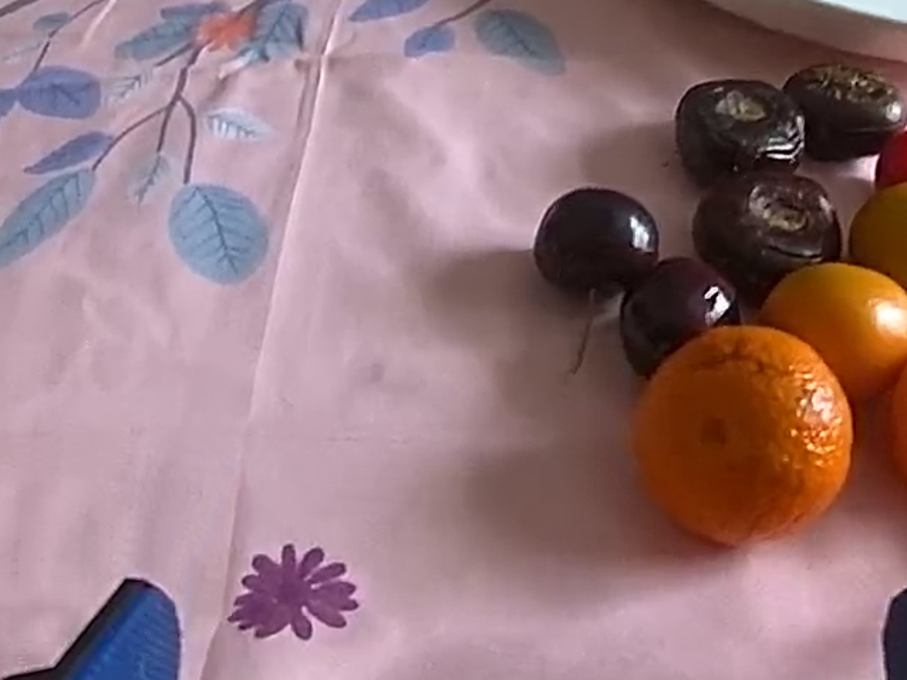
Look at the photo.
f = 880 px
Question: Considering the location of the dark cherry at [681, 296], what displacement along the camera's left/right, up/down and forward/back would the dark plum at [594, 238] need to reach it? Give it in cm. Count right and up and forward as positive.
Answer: [1.9, -1.5, -1.2]

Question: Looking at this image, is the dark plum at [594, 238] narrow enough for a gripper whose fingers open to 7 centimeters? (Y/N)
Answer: Y

